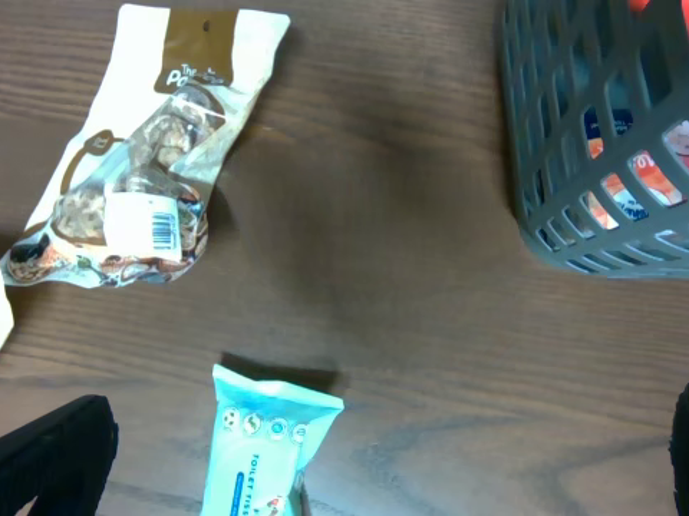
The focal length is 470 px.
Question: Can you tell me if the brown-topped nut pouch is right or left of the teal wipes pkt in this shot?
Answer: left

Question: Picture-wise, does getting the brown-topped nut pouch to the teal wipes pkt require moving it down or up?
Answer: down

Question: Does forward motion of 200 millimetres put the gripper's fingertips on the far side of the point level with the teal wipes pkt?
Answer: yes

